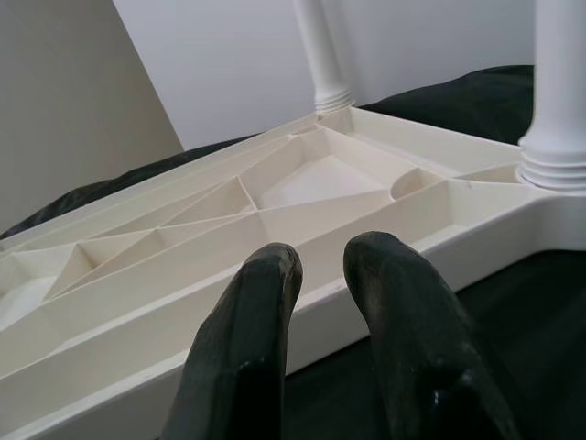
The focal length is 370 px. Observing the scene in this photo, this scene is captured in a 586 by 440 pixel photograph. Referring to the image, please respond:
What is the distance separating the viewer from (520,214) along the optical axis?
0.547 ft

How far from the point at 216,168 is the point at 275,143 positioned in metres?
0.065

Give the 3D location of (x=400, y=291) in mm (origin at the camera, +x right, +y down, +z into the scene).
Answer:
(20, 14, 69)

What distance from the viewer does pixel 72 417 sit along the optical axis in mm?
138

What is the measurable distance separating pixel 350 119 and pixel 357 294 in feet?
1.190

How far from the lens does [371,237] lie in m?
0.092

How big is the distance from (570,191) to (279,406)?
0.569ft

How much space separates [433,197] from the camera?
192 mm

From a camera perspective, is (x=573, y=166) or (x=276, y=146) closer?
(x=573, y=166)

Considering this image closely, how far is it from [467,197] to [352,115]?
0.247 m

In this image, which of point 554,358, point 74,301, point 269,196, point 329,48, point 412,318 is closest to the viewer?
point 412,318

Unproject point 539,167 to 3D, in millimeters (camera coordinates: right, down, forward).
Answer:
(122, -24, 182)

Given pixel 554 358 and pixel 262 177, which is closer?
pixel 554 358

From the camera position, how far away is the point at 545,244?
7.03 inches

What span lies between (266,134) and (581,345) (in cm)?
32.8

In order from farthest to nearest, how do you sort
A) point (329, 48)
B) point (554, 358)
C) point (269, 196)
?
1. point (329, 48)
2. point (269, 196)
3. point (554, 358)

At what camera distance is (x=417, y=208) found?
0.622 feet

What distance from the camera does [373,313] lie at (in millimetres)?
77

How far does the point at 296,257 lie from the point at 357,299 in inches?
0.73

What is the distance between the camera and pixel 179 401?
61 millimetres

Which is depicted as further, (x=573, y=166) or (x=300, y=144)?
(x=300, y=144)

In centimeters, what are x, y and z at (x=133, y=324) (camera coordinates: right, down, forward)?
(-7.3, 5.0, 17.1)

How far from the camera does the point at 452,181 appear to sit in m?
0.194
